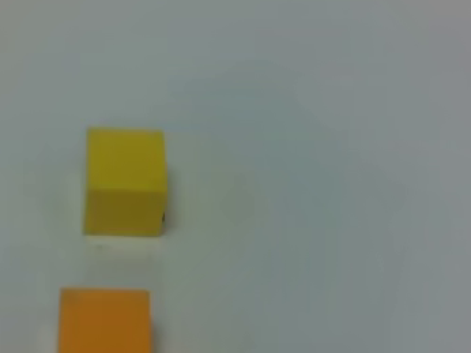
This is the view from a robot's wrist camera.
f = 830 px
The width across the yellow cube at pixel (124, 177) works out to 1.6 inches.
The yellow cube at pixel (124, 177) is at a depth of 15.9 inches.
